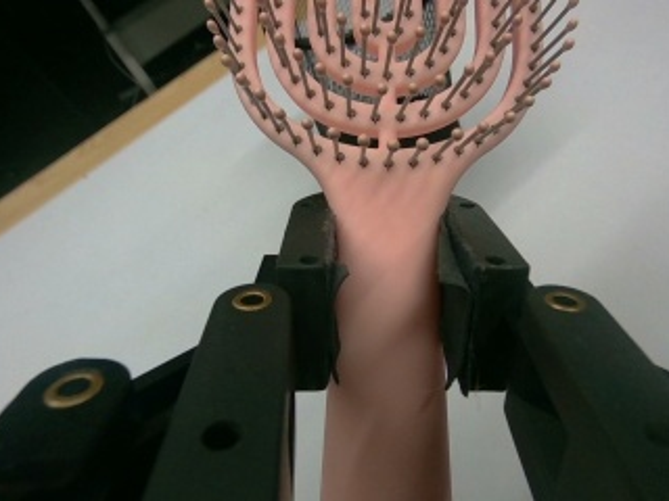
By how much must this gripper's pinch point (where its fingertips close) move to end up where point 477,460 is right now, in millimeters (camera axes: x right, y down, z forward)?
(40, 78, 58)

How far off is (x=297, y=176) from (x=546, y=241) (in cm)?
15.8

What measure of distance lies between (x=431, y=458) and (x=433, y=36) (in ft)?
0.292

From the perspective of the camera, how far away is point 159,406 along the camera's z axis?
69 millimetres

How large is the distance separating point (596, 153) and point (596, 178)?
1.8cm

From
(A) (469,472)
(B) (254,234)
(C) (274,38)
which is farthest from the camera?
(B) (254,234)

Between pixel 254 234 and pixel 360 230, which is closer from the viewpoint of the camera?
pixel 360 230

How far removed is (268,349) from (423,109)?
0.189ft

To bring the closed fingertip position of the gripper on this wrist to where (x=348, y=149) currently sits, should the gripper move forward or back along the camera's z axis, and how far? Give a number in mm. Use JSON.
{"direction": "back", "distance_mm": 18}

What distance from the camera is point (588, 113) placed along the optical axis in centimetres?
25.1

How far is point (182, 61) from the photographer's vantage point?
5.836 feet

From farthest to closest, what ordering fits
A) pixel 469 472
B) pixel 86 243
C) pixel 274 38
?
1. pixel 86 243
2. pixel 469 472
3. pixel 274 38

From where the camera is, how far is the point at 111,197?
356mm

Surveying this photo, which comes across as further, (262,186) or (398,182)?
(262,186)

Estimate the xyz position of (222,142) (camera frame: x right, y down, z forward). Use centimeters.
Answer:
(-8.6, -8.3, 35.3)

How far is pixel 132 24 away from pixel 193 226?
1504 mm

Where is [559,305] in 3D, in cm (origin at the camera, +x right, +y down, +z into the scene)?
(3.7, 0.9, 7.3)

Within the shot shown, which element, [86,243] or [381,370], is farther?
[86,243]

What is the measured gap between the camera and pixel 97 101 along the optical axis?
152.1cm

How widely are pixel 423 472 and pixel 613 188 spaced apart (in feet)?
0.618

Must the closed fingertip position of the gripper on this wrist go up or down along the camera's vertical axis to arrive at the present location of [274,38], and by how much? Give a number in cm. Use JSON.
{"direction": "up", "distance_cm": 4.4}

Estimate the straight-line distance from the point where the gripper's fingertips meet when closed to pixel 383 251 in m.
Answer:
0.017

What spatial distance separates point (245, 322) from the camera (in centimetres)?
7.0

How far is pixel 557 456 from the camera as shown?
6.4 cm

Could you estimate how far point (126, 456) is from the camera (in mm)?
61

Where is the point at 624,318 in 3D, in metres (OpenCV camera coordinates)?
(0.119, 0.028, 0.181)

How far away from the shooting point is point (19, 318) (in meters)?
0.305
